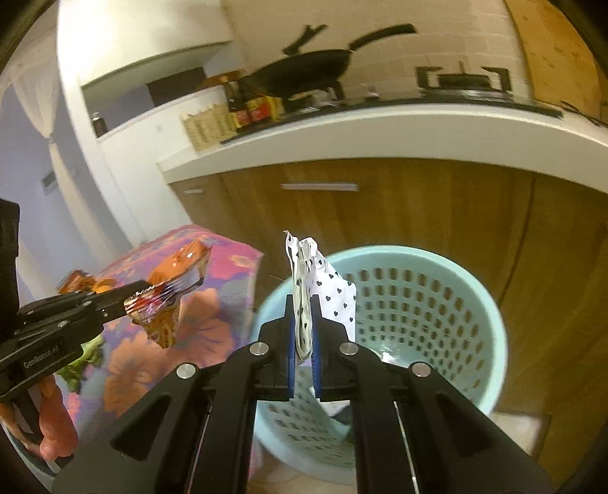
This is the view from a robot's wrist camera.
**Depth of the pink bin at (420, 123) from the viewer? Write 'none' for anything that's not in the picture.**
none

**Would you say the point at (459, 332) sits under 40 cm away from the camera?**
yes

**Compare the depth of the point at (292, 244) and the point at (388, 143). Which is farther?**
I think the point at (388, 143).

